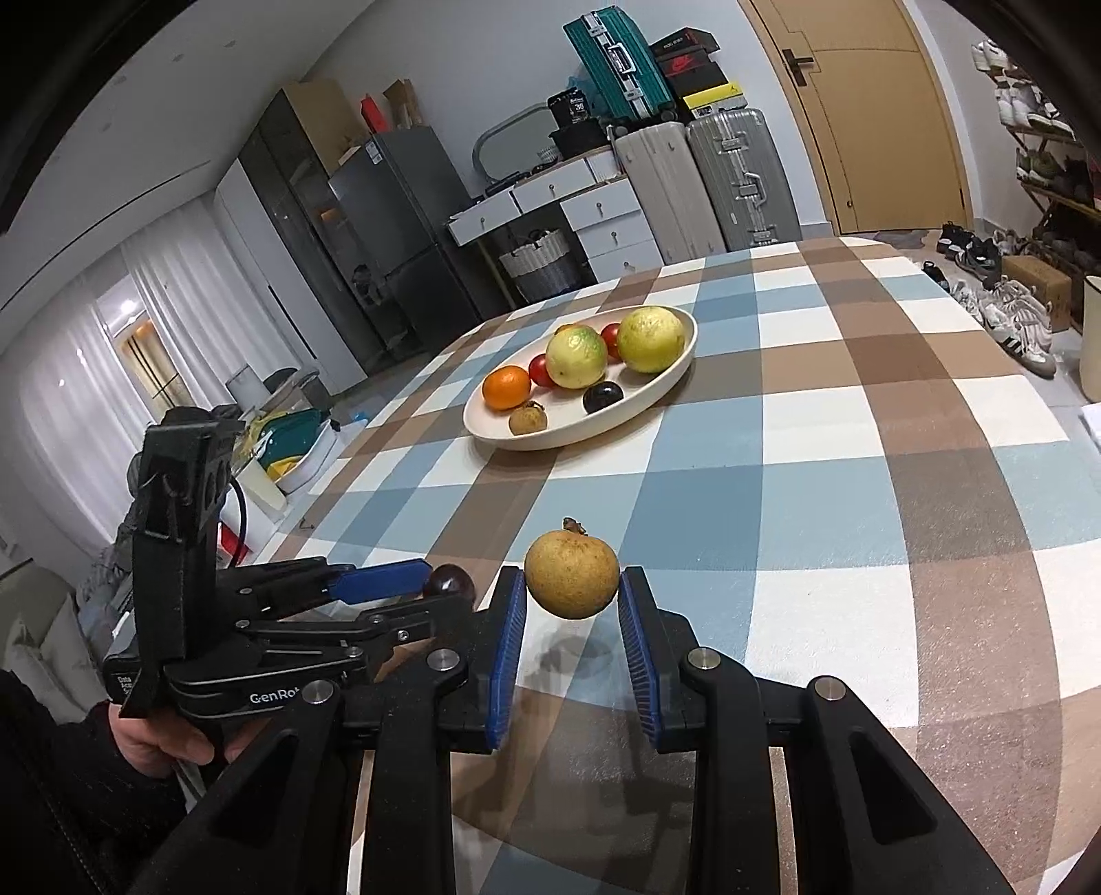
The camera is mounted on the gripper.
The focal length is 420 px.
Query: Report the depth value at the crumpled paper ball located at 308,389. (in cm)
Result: can't see any crumpled paper ball
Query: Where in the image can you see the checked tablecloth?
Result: 826,427
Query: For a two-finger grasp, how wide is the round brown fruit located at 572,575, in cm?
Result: 2.9cm
